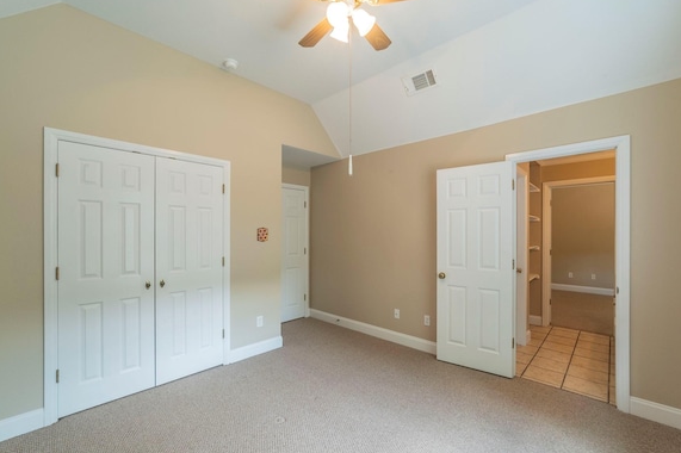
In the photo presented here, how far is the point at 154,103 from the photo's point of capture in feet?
8.80

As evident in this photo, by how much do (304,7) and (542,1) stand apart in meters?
1.71

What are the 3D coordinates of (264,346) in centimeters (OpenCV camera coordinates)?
(-90, 142, 340)

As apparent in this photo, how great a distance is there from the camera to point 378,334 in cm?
394

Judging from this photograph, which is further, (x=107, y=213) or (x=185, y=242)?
(x=185, y=242)

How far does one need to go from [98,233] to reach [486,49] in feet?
11.7

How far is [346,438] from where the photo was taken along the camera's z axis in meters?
1.96

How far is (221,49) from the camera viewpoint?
2782 mm

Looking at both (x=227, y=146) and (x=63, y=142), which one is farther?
(x=227, y=146)

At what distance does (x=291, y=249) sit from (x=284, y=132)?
1894mm

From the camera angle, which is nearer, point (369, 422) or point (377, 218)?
point (369, 422)

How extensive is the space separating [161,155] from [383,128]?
2.46 metres

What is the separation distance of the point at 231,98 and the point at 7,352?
276 centimetres

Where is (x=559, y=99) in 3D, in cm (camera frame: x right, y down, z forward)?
(194, -111, 261)

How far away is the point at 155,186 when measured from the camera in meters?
2.67

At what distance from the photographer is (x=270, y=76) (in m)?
3.24

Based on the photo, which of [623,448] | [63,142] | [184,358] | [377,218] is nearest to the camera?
[623,448]

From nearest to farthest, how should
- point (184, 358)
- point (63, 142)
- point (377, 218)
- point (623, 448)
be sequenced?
point (623, 448) → point (63, 142) → point (184, 358) → point (377, 218)

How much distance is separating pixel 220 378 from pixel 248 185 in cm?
202

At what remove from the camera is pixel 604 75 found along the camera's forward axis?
234cm

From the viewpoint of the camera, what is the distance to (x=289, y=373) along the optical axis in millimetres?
2896

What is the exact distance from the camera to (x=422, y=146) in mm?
3599

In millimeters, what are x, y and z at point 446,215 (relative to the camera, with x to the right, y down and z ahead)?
(1156, -116, 3173)
